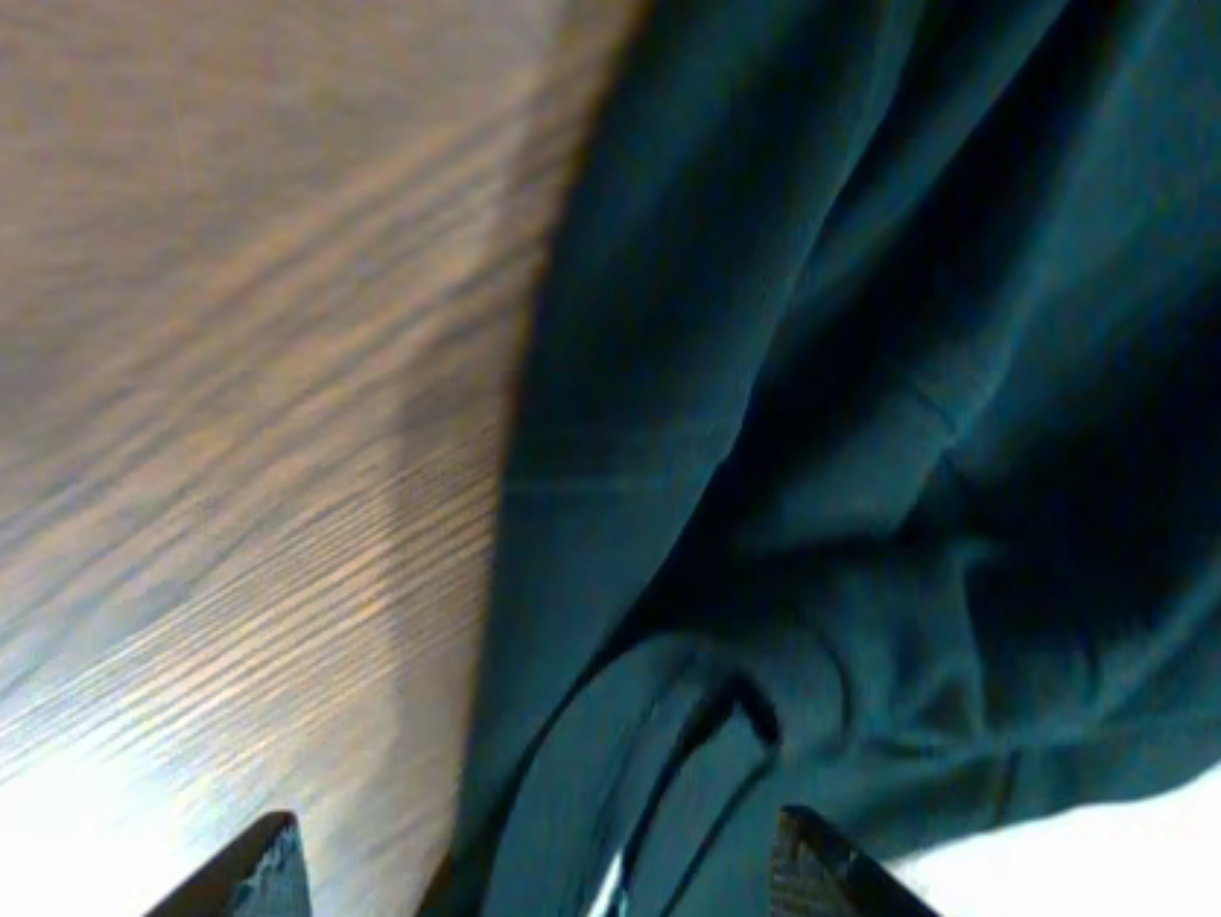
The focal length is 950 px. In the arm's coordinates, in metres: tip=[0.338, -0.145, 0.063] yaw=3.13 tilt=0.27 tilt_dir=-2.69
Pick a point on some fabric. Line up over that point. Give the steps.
Fabric: pixel (994, 462)
Where the gripper would land: (442, 584)
Error right in the picture ≈ 0.104 m
Error up in the picture ≈ 0.016 m
Picture right, in the arm's axes = (cos(yaw), sin(yaw)) = (cos(3.13), sin(3.13)) = (-1.000, 0.012)
Picture up, in the arm's axes = (-sin(yaw), cos(yaw)) = (-0.012, -1.000)
Move = error right × picture right + error up × picture up = 0.104 × (-1.000, 0.012) + 0.016 × (-0.012, -1.000) = (-0.104, -0.015) m
New position = tip + move = (0.338, -0.145) + (-0.104, -0.015) = (0.234, -0.160) m
Distance to move = √((-0.104)² + (-0.015)²) = 0.105 m
Lined up before moving (within 0.02 m)? 0.105 ≥ 0.02, so no
